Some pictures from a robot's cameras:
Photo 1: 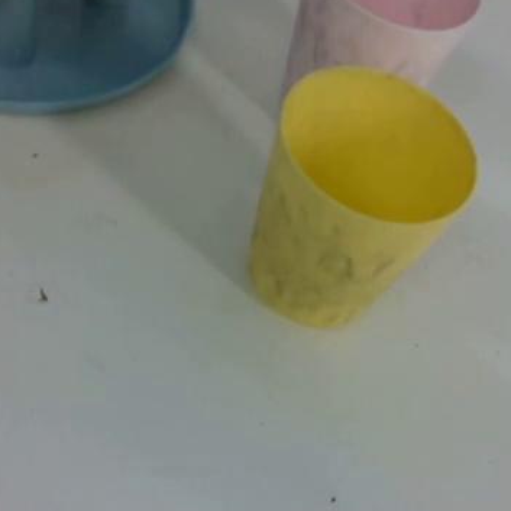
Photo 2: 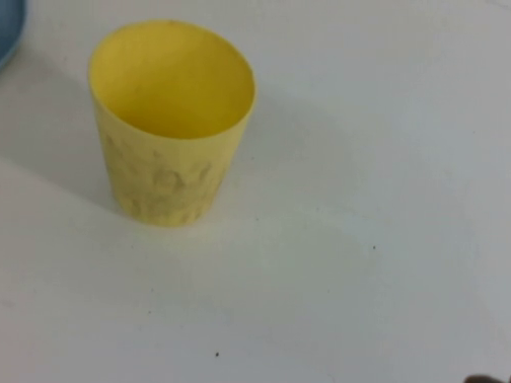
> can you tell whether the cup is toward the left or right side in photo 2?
left
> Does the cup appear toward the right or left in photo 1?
right
